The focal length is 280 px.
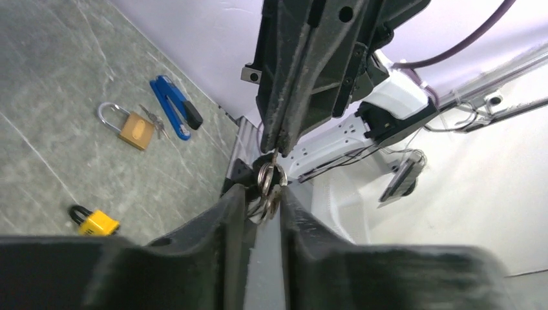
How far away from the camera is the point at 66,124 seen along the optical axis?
0.432 metres

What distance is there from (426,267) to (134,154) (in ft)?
1.794

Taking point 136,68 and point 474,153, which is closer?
point 136,68

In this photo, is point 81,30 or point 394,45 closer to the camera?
point 81,30

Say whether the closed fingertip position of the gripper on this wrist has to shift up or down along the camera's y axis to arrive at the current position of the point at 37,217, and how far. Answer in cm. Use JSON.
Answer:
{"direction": "down", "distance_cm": 5.9}

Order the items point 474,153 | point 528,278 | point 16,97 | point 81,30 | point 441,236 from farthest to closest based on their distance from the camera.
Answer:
point 528,278 > point 441,236 > point 474,153 > point 81,30 > point 16,97

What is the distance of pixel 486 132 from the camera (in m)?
1.120

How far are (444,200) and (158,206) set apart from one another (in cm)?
145.1

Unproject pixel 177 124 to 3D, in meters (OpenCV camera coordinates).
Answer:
(-0.214, -0.071, 0.622)

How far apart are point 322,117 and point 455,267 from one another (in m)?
0.152

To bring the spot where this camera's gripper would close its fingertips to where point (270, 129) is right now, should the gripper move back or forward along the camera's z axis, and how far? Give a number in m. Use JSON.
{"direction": "back", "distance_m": 0.021}

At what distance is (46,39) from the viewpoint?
471mm

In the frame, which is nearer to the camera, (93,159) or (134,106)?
(93,159)

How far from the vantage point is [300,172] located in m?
0.603

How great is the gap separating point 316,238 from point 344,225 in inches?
41.89

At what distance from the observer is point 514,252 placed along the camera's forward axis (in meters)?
1.768

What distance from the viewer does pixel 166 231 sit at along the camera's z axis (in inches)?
19.19

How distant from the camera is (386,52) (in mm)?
719

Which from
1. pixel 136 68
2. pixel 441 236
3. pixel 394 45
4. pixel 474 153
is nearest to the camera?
pixel 136 68

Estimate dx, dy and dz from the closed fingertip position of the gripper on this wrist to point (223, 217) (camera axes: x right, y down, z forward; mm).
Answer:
(-11, 4, -53)

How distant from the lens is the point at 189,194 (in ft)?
1.868

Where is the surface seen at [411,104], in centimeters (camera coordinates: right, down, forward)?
(22.2, -8.3, 44.6)

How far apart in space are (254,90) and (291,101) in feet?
2.352

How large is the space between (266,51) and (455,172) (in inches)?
55.46

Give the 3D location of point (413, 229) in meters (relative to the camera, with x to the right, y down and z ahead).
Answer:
(0.824, 0.429, 1.633)

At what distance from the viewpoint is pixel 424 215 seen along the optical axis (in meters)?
1.537

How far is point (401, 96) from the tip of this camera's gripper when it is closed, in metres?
0.351
